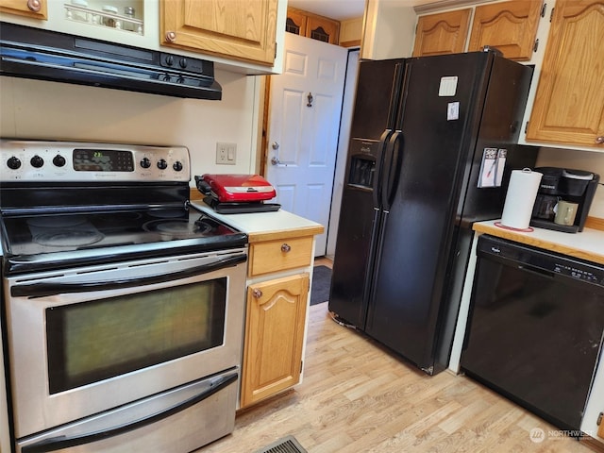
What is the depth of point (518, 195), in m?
2.05
